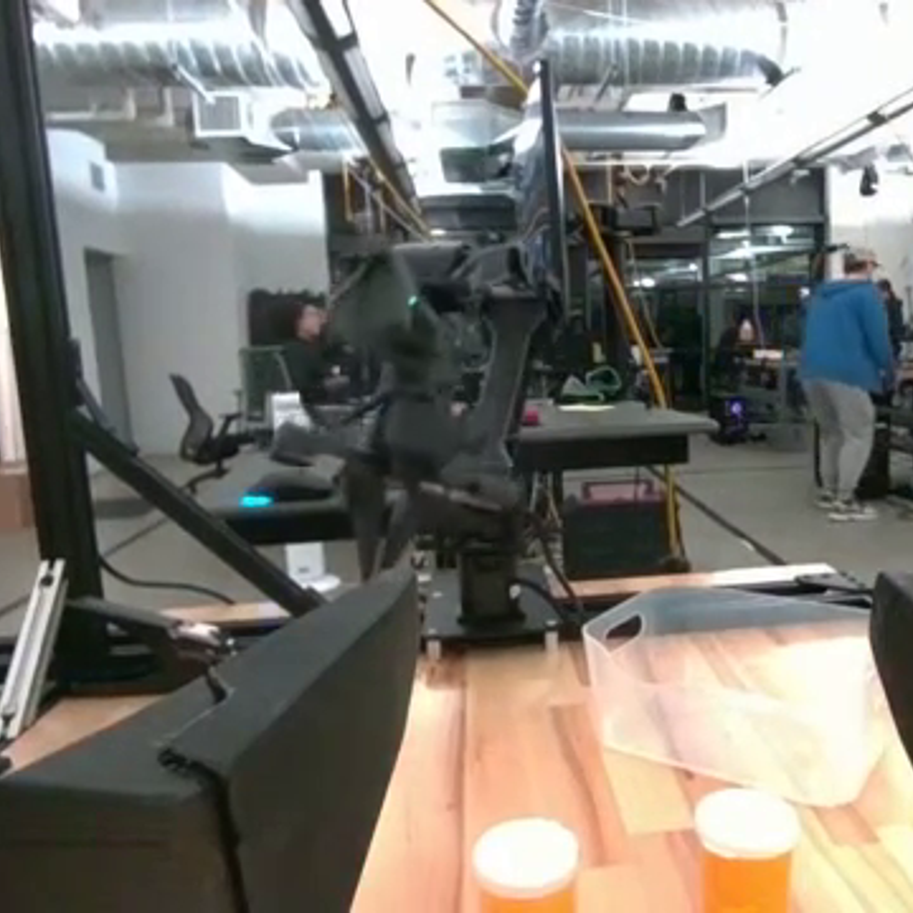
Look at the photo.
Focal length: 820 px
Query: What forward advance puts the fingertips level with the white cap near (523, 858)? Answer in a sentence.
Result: Ignoring sideways offset, the white cap near (523, 858) is ahead of the fingertips along the approach axis by 0.172 m.
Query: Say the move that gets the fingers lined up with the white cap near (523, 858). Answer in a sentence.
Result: Aiming the tool tip at the white cap near (523, 858) without moving forward requires 0.035 m left and 0.227 m down.
